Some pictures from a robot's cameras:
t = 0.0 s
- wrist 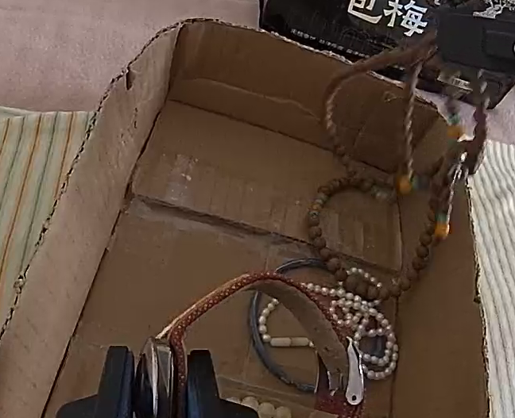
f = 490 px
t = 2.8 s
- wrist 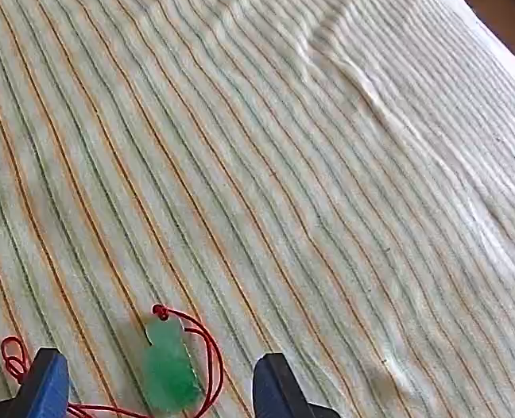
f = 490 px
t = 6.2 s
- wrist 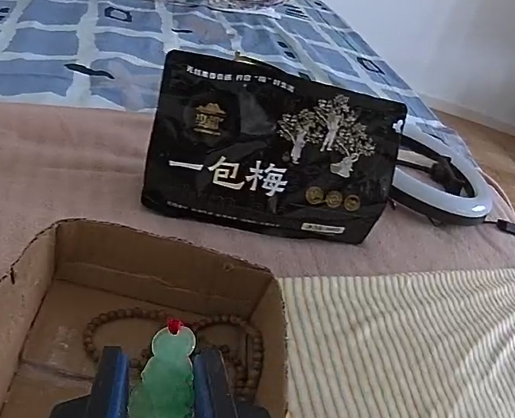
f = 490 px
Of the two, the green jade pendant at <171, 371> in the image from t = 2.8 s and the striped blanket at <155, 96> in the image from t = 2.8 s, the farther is the striped blanket.
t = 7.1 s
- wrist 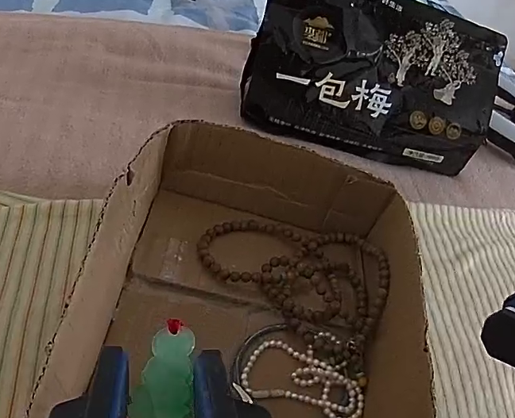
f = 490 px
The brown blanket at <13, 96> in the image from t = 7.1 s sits 0.380 m from the camera.
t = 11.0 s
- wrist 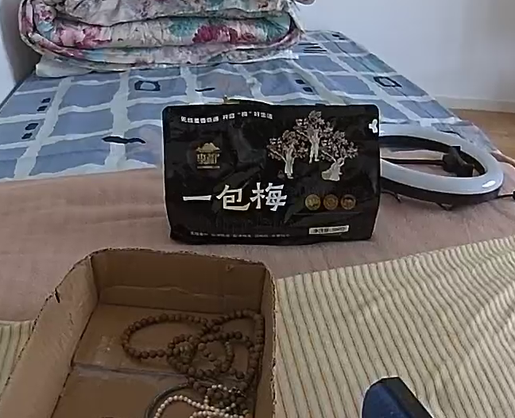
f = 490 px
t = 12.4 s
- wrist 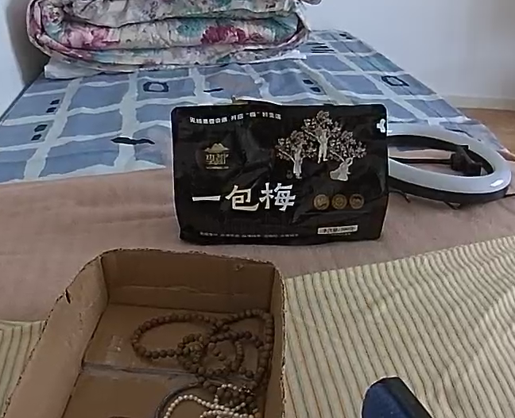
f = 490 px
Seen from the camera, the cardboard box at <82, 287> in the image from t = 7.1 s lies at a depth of 0.210 m.
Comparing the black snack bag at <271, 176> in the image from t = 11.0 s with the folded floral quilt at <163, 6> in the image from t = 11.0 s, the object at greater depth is the folded floral quilt.
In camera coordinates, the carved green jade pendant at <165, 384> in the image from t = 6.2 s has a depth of 0.115 m.
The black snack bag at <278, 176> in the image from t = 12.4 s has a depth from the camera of 0.529 m.
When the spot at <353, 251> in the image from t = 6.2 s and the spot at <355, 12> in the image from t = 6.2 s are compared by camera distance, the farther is the spot at <355, 12> in the image from t = 6.2 s.
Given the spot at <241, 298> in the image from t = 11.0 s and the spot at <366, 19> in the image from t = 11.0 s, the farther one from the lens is the spot at <366, 19> in the image from t = 11.0 s.
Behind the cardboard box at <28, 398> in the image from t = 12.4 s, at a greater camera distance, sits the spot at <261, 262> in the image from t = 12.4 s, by 0.119 m.
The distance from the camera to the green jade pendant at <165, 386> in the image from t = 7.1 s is 0.115 m.
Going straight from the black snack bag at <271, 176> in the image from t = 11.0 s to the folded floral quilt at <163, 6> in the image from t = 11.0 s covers 0.804 m.
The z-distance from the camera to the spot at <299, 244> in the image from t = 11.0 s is 0.547 m.
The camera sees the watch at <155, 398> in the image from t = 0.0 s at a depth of 0.096 m.
